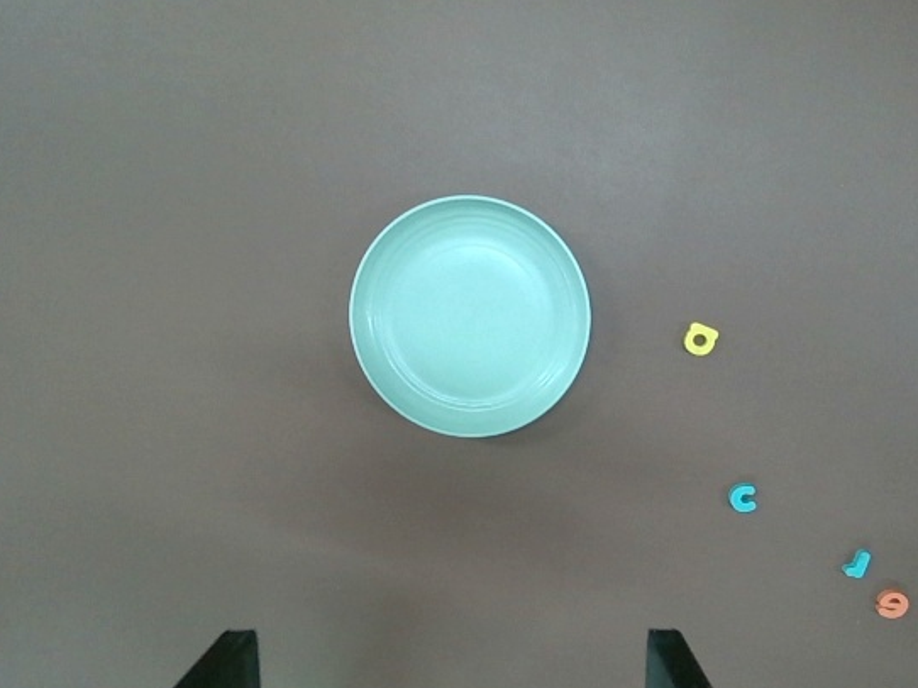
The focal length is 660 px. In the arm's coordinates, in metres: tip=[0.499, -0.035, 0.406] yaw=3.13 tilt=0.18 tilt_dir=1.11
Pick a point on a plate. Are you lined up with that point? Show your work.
Plate: pixel (470, 295)
Where the gripper would land: (522, 348)
Gap right in the image ≈ -0.043 m
Gap up in the image ≈ 0.045 m
Image right, in the arm's axes = (cos(yaw), sin(yaw)) = (cos(3.13), sin(3.13)) = (-1.000, 0.012)
Image up, in the arm's axes = (-sin(yaw), cos(yaw)) = (-0.012, -1.000)
Move = gap right × image right + gap up × image up = -0.043 × (-1.000, 0.012) + 0.045 × (-0.012, -1.000) = (0.042, -0.046) m
Goal = tip + move = (0.499, -0.035) + (0.042, -0.046) = (0.541, -0.081) m
Length of the move = √(0.042² + (-0.046)²) = 0.062 m
Lined up (within 0.02 m)? 0.062 ≥ 0.02, so no
